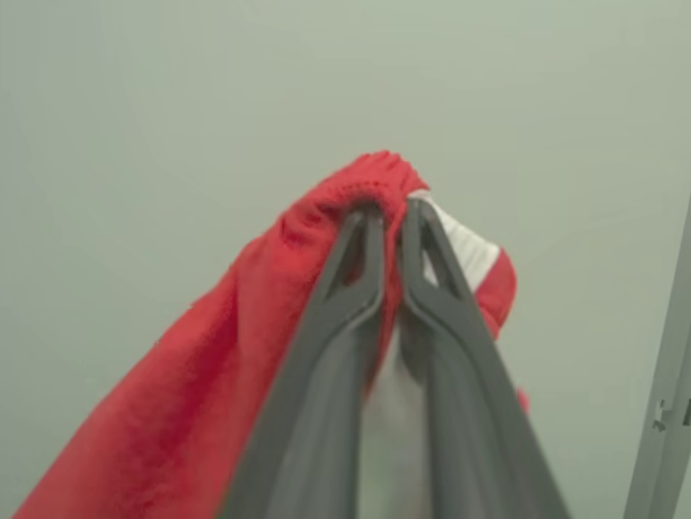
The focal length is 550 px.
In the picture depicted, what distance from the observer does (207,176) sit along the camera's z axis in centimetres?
60.9

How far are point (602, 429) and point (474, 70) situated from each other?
1.415ft

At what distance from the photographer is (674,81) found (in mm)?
537

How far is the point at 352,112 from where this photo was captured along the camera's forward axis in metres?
0.575

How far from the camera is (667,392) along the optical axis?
62.8 cm

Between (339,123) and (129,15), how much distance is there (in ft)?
0.827

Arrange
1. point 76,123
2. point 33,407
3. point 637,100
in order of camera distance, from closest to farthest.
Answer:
point 637,100 < point 76,123 < point 33,407

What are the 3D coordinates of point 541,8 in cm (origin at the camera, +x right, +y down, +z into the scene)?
(20.2, -25.7, 52.9)

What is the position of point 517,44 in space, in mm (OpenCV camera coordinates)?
(179, -222, 540)

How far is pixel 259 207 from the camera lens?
612mm

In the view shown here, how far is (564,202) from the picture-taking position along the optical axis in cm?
58.1

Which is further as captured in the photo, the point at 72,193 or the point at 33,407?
the point at 33,407

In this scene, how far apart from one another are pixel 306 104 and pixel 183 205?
0.585ft

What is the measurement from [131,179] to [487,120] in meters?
0.396

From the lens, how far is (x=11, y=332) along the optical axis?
679 millimetres

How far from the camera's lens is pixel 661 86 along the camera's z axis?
1.771ft

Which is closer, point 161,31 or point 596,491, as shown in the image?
point 161,31

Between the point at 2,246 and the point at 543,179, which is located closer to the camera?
the point at 543,179

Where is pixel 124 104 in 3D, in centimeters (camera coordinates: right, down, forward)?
(-24.0, -17.0, 59.6)

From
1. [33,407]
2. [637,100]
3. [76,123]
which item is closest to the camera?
[637,100]

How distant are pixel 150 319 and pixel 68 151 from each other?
0.690 feet

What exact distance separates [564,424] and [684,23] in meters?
0.457

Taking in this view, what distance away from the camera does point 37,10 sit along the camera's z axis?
0.575 metres
